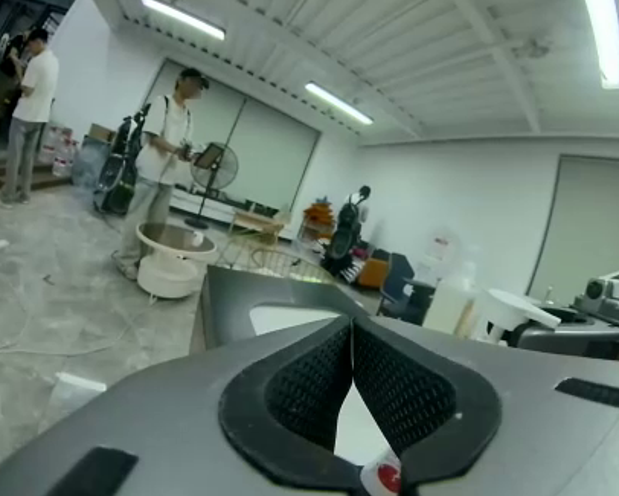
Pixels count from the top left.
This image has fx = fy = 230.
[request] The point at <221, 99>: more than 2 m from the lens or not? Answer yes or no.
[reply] yes
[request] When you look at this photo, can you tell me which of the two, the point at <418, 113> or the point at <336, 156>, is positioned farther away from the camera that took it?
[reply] the point at <336, 156>
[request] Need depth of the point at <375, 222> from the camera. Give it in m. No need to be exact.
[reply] about 4.2 m
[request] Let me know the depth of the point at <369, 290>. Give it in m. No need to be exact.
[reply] about 3.3 m
